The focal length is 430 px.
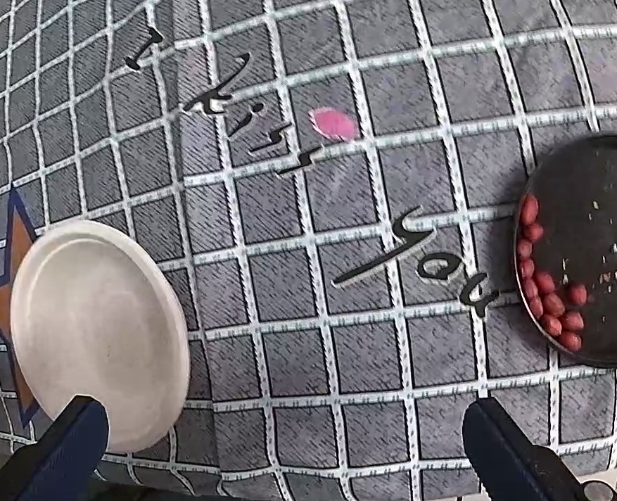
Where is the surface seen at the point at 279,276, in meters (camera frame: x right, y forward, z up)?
(-0.015, 0.224, -0.014)

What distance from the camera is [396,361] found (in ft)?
0.69

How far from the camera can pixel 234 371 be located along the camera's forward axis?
0.23 m

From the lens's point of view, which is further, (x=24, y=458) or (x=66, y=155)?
(x=66, y=155)

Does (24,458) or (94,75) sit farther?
(94,75)

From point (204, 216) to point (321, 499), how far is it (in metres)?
0.17

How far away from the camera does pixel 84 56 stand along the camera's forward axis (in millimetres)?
253

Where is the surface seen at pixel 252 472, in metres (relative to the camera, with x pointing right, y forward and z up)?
(-0.030, 0.222, -0.126)

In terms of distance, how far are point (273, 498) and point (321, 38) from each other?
10.28 inches

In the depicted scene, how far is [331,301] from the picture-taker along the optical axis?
217 mm

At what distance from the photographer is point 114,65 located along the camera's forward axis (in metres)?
0.24

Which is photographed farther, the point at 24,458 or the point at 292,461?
the point at 292,461

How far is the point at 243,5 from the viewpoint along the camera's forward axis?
219 mm

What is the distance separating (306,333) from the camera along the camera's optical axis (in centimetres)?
22.2

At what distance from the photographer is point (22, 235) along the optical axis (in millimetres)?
276

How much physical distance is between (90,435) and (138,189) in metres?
0.18

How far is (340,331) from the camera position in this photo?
8.54 inches

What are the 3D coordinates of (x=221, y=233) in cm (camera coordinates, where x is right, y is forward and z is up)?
(-4.6, 22.9, 0.9)

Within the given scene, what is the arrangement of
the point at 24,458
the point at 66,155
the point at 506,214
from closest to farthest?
the point at 24,458, the point at 506,214, the point at 66,155

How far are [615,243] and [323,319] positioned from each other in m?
0.15

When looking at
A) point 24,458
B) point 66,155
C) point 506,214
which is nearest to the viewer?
point 24,458

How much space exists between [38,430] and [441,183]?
1.141 ft

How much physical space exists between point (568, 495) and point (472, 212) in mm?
152
